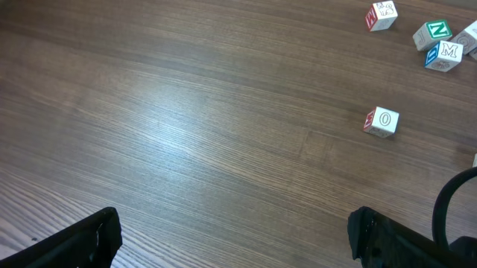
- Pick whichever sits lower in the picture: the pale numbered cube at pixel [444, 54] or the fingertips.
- The fingertips
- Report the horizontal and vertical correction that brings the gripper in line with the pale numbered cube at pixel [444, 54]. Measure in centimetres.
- Right: 29.4 centimeters, up: 2.5 centimeters
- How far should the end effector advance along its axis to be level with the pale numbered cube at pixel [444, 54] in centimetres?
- 28.7 centimeters
